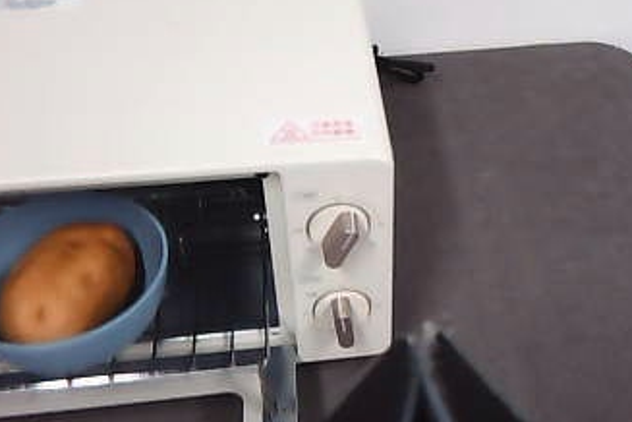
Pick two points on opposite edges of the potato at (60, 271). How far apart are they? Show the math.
Actual size: about 6.0 cm
Endpoints: (48, 235), (80, 331)
Apparent size = sqrt((80 - 48)^2 + (331 - 235)^2) = 101 px
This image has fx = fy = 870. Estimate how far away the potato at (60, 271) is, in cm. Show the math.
Distance = focal length * actual size / apparent size = 870 * 6.0 / 101 = 51.7 cm
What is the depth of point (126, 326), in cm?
49.0
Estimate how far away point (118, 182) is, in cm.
46.1
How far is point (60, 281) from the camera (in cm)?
49.4
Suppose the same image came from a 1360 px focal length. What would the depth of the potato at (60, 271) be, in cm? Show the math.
Distance = focal length * actual size / apparent size = 1360 * 6.0 / 101 = 80.8 cm
